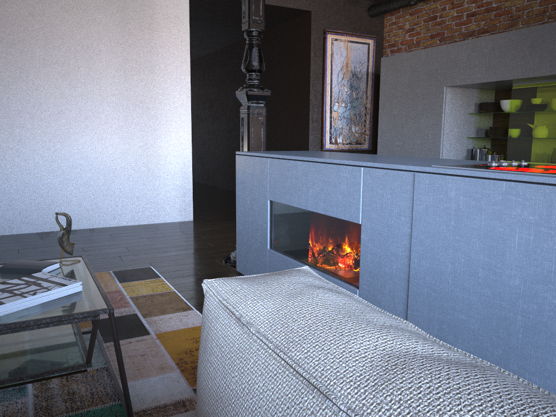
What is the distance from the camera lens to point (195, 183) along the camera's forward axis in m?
9.55

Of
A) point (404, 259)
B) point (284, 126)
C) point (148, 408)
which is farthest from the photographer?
point (284, 126)

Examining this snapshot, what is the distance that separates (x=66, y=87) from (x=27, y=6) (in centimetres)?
75

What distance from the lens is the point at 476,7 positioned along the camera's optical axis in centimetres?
500

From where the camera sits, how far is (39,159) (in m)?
4.59

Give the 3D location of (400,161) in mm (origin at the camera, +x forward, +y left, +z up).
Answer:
(2106, -536, 219)

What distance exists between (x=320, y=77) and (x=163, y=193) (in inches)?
94.0

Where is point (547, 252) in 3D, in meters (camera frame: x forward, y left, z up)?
(1.35, -0.76, -0.12)

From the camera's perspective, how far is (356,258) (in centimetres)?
216

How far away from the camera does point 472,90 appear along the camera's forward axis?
4723 millimetres

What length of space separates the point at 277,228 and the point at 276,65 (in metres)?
4.31

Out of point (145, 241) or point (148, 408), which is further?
point (145, 241)

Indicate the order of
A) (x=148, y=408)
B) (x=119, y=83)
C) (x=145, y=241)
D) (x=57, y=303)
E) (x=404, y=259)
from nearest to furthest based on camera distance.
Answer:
(x=57, y=303) → (x=148, y=408) → (x=404, y=259) → (x=145, y=241) → (x=119, y=83)

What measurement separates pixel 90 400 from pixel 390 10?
5.50 m

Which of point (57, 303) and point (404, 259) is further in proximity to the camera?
point (404, 259)

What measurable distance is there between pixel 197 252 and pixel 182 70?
7.21 feet

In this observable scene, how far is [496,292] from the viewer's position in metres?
1.51

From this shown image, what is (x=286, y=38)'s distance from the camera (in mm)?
6290

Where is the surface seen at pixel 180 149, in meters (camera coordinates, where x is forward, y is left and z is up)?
(5.21, 1.06, 0.67)

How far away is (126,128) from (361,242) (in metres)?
3.55

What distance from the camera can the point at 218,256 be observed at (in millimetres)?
3804

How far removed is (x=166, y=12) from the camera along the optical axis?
16.2 ft

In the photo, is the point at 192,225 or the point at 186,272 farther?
the point at 192,225
